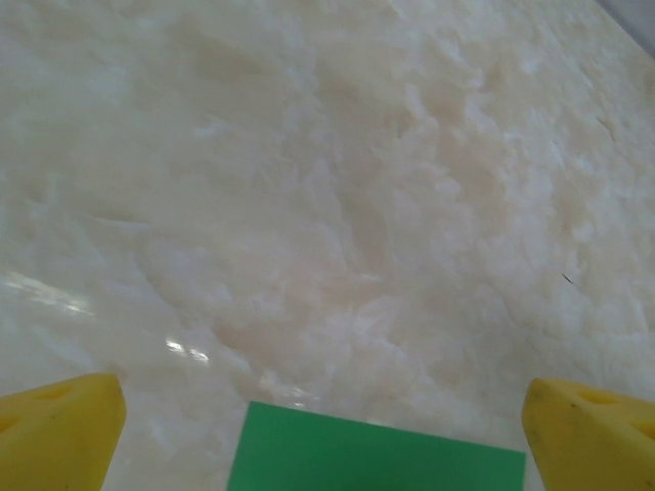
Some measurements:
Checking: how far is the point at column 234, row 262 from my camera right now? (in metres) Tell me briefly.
The camera sees the point at column 234, row 262 at a depth of 0.202 metres.
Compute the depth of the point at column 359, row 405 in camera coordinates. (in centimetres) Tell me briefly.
The range from the camera to the point at column 359, row 405 is 21.8 centimetres.
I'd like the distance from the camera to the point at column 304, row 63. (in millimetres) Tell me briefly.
The distance from the camera to the point at column 304, row 63 is 233 millimetres.
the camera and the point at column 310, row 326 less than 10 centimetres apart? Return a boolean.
false
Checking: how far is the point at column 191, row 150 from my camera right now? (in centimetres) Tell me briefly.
From the viewpoint of this photo, the point at column 191, row 150 is 20.1 centimetres away.
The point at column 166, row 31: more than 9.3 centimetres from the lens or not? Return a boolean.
true
